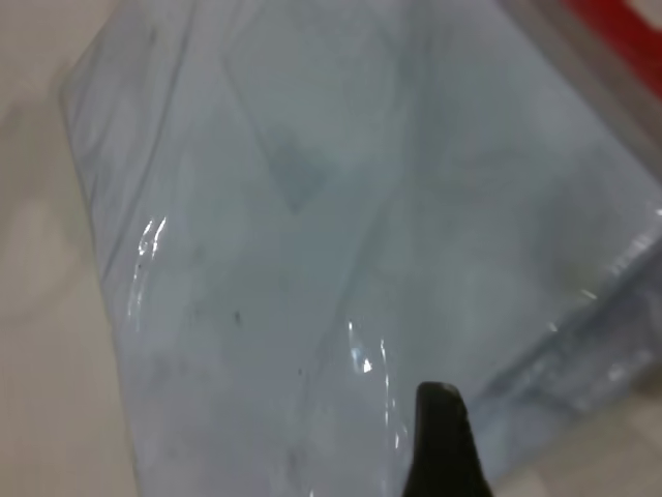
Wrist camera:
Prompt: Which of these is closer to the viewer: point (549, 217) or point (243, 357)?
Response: point (549, 217)

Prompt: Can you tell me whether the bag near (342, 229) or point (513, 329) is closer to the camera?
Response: point (513, 329)

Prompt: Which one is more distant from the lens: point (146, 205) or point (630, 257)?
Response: point (146, 205)

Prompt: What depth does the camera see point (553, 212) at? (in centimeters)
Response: 16.4cm

